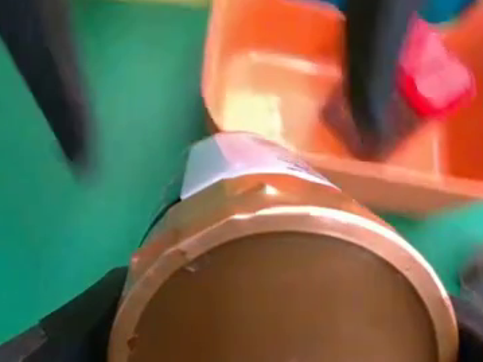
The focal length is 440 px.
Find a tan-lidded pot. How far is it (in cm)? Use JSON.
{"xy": [283, 353], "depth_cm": 7.1}
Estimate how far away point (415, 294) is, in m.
0.069
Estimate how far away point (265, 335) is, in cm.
7.0
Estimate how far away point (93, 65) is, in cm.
32.7
